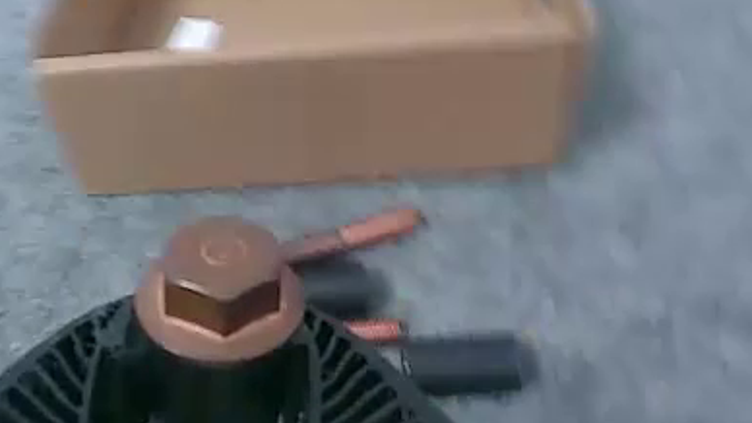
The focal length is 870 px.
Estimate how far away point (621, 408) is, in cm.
26.0
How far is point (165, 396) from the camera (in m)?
0.12
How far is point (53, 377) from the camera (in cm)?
10.7
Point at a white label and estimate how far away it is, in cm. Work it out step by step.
Pixel: (188, 28)
Endpoints: (169, 34), (219, 34)
Size in the image = 219 - 169 = 50 px
Real size ~ 2.5 cm
Depth = focal length * real size / size in the image = 870 * 2.5 / 50 = 43.5 cm
